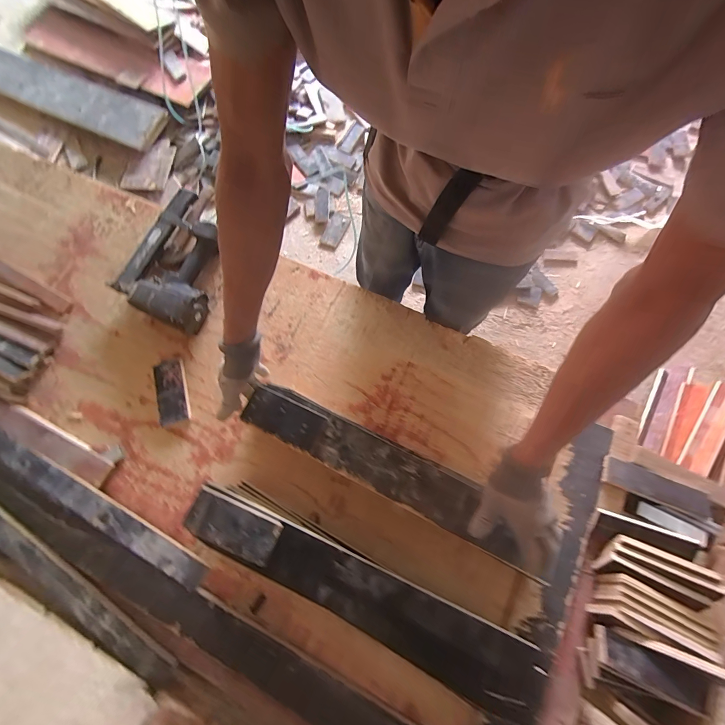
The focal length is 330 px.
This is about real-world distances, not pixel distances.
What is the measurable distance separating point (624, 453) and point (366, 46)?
738 millimetres

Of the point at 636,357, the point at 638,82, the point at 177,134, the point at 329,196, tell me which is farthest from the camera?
the point at 177,134

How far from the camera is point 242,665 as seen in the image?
1.960 ft

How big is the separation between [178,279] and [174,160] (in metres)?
1.42

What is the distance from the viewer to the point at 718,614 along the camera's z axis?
0.53 m

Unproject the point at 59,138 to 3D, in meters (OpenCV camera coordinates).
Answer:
(-1.718, -1.268, 1.849)

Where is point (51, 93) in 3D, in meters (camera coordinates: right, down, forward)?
(-1.672, -1.446, 1.756)

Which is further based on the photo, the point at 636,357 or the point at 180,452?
the point at 180,452

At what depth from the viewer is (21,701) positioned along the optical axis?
43.5cm

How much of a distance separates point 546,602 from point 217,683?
59.2cm

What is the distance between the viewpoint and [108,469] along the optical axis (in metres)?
0.64

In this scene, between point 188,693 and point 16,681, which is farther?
point 188,693

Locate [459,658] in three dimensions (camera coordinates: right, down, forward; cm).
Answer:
(14.2, 43.5, 47.9)

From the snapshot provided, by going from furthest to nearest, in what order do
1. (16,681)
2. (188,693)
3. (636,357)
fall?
(188,693), (16,681), (636,357)

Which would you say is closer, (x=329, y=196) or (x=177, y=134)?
(x=329, y=196)

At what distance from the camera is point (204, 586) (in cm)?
59.2

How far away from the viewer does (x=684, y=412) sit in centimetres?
115.0

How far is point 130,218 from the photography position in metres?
0.84

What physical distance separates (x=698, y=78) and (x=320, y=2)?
0.732 feet

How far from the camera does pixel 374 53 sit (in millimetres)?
225

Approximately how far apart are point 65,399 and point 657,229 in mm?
2109

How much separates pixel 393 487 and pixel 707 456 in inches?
46.14

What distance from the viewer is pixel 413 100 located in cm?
23.7
